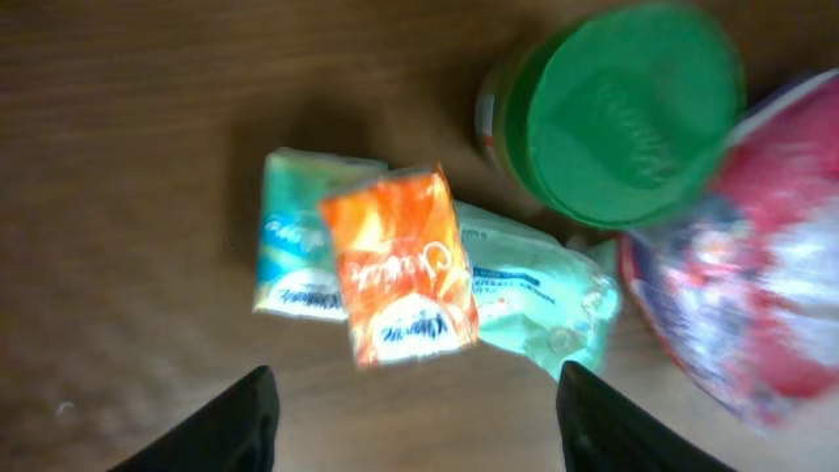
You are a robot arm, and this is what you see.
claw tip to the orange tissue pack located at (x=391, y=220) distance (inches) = 3.3
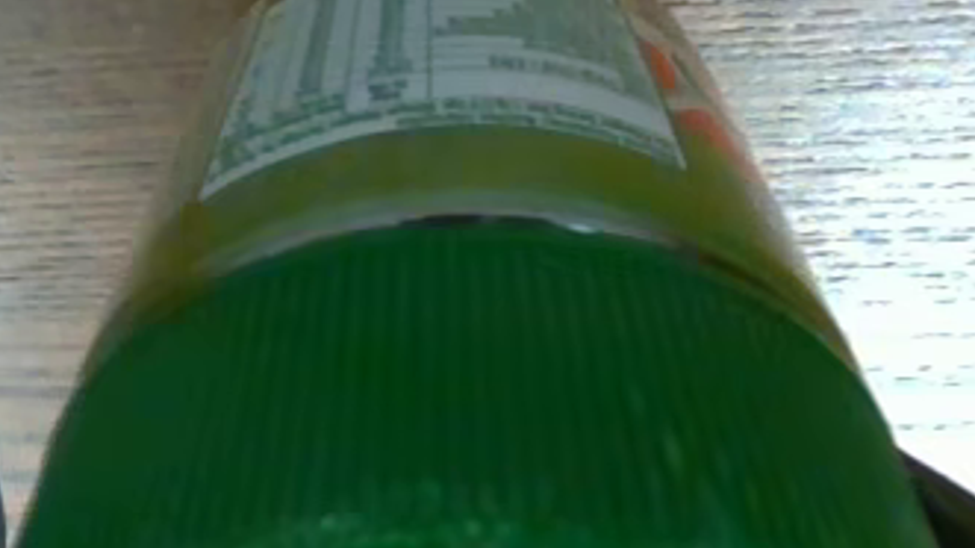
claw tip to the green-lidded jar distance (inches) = 1.9
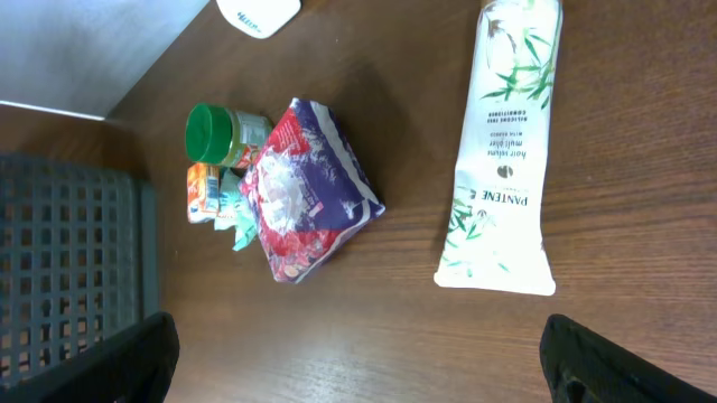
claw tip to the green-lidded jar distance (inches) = 13.6
